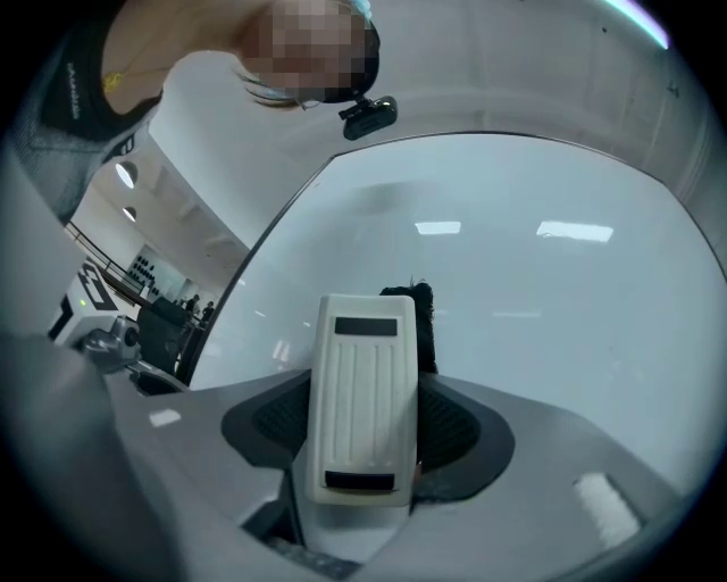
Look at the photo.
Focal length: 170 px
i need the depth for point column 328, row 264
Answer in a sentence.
The distance from the camera to point column 328, row 264 is 20.3 cm.
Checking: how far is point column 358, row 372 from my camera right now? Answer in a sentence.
By my estimate, point column 358, row 372 is 7.6 cm from the camera.
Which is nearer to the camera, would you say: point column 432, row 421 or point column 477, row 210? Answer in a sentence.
In this photo, of point column 432, row 421 and point column 477, row 210, the one closer to the camera is point column 432, row 421.
